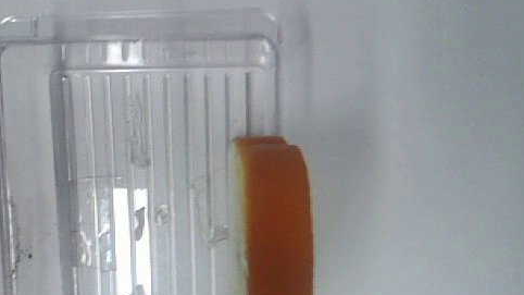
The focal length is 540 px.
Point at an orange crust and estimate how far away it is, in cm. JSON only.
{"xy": [276, 185], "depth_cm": 16.1}
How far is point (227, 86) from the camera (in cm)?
28.3
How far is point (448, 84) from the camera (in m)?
0.272
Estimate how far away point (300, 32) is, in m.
0.277
